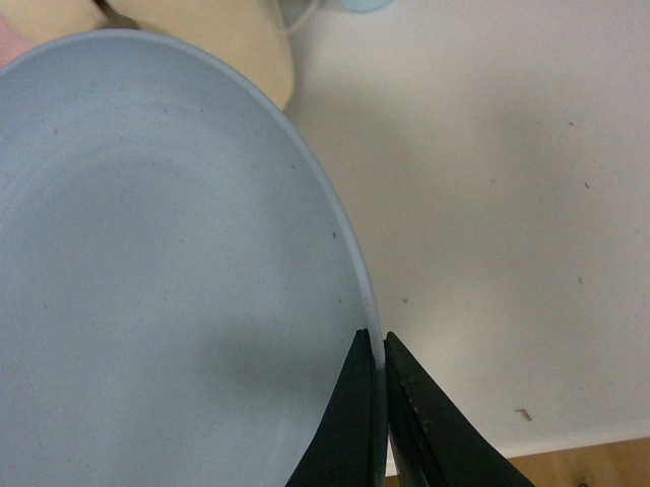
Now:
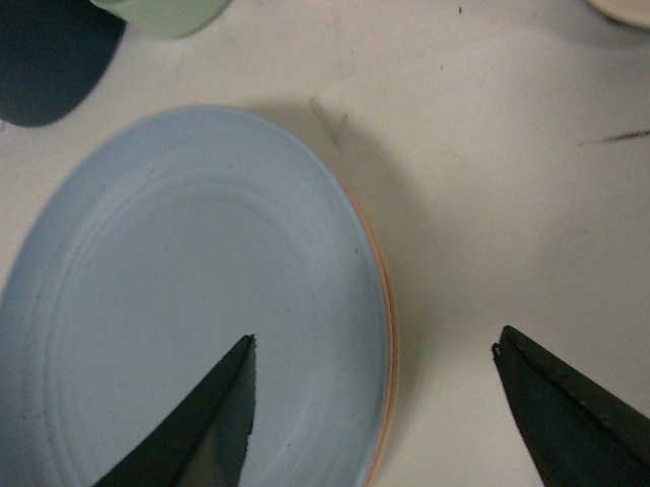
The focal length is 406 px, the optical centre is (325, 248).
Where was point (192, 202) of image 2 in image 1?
out of view
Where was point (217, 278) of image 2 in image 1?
out of view
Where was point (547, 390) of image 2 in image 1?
on the gripper
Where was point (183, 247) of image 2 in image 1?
out of view
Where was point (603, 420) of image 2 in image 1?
on the gripper
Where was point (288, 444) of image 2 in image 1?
out of view
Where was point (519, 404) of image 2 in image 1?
on the gripper
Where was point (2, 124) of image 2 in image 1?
out of view
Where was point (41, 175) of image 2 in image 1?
out of view
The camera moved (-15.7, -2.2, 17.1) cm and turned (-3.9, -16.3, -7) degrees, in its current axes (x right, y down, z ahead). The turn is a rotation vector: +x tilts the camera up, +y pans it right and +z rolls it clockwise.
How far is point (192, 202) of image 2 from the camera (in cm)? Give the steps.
Match in image 1: out of view, so can't triangulate
Depth ≈ 22.7 cm
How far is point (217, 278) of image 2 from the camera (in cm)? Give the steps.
Match in image 1: out of view, so can't triangulate
Depth ≈ 21.0 cm
